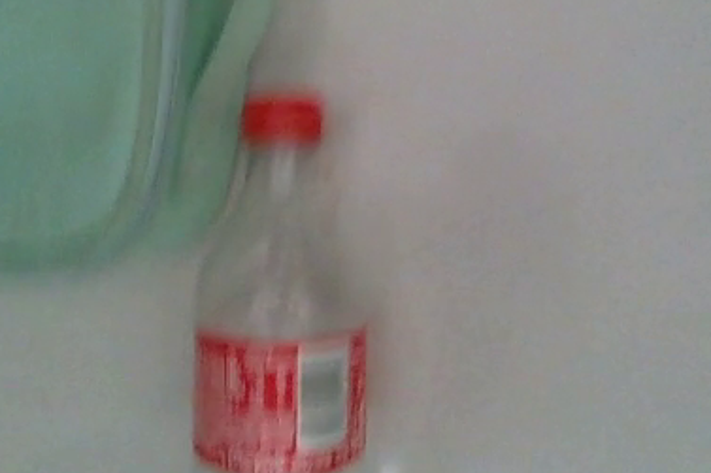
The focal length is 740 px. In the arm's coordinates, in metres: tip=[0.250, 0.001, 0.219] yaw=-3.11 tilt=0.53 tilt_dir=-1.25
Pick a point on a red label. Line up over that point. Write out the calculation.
Red label: at (280, 406)
Where the gripper would land: (432, 262)
Gap right in the image ≈ -0.046 m
Gap up in the image ≈ -0.041 m
Image right, in the arm's axes = (cos(yaw), sin(yaw)) = (cos(-3.11), sin(-3.11)) = (-1.000, -0.032)
Image up, in the arm's axes = (-sin(yaw), cos(yaw)) = (0.032, -1.000)
Move = gap right × image right + gap up × image up = -0.046 × (-1.000, -0.032) + (-0.041) × (0.032, -1.000) = (0.045, 0.042) m
New position = tip + move = (0.250, 0.001) + (0.045, 0.042) = (0.295, 0.043) m
Length of the move = √(0.045² + 0.042²) = 0.062 m
Lined up before the move (within 0.02 m)? 0.062 ≥ 0.02, so no
